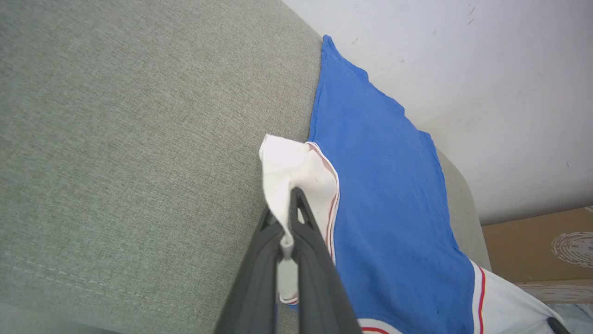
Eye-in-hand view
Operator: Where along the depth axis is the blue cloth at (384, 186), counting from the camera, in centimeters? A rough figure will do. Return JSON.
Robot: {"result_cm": 31}
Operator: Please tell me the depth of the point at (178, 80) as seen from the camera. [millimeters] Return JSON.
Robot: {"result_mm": 203}
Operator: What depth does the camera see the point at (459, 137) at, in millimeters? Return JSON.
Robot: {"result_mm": 737}
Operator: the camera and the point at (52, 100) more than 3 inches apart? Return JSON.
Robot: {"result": true}
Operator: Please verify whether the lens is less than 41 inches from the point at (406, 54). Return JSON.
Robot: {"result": true}
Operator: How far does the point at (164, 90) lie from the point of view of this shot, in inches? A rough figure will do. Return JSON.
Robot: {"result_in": 8}
